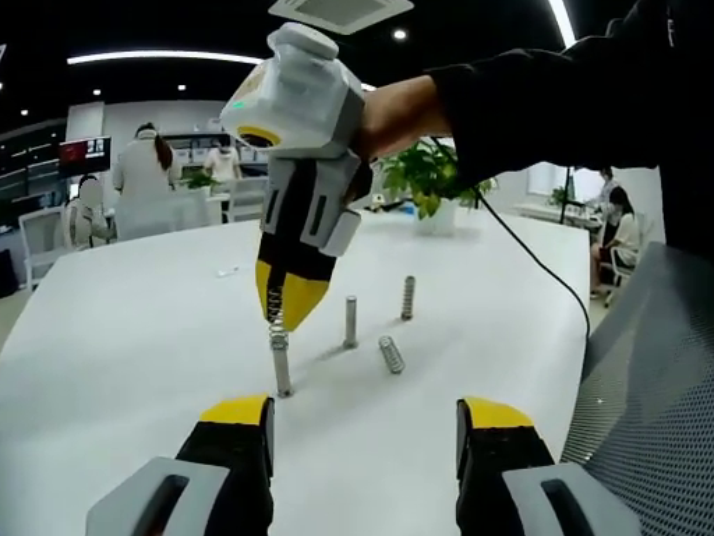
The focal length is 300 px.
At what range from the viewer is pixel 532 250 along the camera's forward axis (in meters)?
0.818

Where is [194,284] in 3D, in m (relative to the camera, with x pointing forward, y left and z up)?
(0.482, 0.298, -0.030)

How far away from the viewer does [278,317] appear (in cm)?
21.9

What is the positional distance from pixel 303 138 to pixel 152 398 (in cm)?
25.7

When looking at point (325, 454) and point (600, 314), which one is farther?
point (600, 314)

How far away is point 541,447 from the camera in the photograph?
0.202 ft

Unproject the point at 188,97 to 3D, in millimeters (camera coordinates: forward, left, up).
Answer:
(4377, 3351, 3310)

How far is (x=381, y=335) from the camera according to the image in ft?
1.136

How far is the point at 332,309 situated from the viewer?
414 millimetres

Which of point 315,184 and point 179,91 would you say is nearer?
point 315,184

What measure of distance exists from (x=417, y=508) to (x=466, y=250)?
72.7cm

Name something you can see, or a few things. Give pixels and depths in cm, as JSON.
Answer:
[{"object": "pin", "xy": [282, 367], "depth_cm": 22.9}]

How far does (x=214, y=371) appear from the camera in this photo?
0.851 ft

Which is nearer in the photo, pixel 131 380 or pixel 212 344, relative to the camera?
pixel 131 380

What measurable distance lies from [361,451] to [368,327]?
0.627 ft

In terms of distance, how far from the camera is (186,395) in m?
0.219

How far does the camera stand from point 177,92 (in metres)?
4.165

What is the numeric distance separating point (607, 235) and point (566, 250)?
7.671ft
